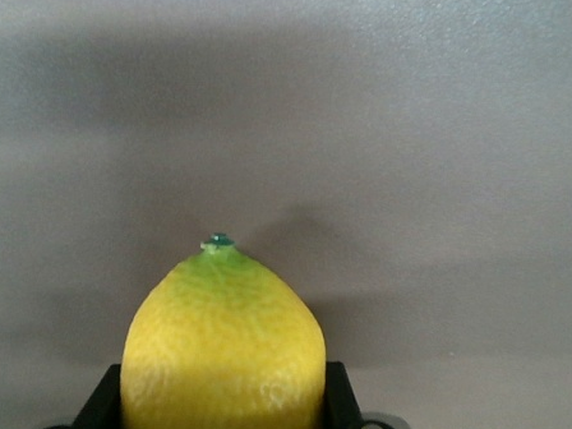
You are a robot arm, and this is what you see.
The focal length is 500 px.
Input: Measured from the camera, is pixel [504, 54] farther than pixel [423, 245]? Return a boolean.
Output: False
Input: Is distance camera to pixel [554, 381] smaller than 10 centimeters? Return a boolean.
Output: False
Input: Give me the range from the camera to pixel [361, 341].
Output: Pixel [361, 341] sits about 18.5 centimeters away.
Input: How far does the camera sit from pixel [513, 83]?
Output: Close to 15.1 centimeters.
Input: What is the direct line distance between pixel [123, 201] and pixel [361, 341]?
Output: Looks like 10.0 centimeters.
Input: What distance separates pixel [123, 201] from the camera?
Output: Looks like 16.7 centimeters.
Input: Pixel [199, 420] — depth?
Output: It's 12.2 centimeters away.
